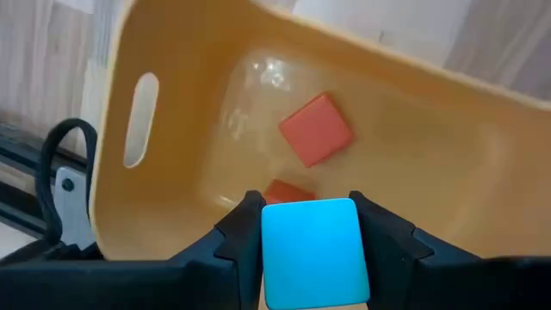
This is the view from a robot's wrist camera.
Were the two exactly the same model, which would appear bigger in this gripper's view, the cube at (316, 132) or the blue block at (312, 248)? the blue block
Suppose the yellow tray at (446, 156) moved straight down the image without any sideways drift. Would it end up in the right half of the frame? yes
